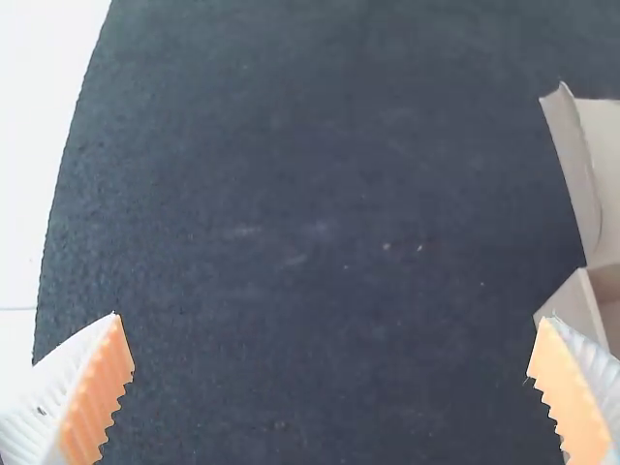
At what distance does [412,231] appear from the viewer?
415 millimetres

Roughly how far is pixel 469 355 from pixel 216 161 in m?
0.26

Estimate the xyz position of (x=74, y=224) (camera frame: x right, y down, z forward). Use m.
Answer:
(-0.222, -0.015, 0.407)

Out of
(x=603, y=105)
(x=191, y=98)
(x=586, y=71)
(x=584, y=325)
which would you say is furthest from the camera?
(x=586, y=71)

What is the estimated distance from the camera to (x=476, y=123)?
0.47m

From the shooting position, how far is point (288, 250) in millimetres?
403

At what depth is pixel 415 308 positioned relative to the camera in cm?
38.5

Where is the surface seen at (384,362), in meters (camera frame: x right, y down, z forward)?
(0.035, 0.084, 0.365)

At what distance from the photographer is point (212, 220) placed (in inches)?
16.28

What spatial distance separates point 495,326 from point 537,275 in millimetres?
59

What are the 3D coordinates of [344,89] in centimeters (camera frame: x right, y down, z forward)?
(0.9, -14.2, 48.4)

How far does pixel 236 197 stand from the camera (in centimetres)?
42.4

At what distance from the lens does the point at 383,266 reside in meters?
0.40

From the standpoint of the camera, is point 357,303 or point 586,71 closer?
point 357,303

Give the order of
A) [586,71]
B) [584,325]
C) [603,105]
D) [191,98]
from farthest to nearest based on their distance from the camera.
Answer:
[586,71] → [191,98] → [603,105] → [584,325]

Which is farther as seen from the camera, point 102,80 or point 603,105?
point 102,80

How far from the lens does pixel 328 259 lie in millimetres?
401

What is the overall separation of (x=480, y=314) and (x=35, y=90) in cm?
51.4

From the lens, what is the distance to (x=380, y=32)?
52.7 cm

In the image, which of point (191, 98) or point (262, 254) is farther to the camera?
point (191, 98)

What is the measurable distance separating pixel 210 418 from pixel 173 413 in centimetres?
2.7

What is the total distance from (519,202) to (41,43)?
58.4 cm

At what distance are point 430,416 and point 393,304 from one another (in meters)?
0.09
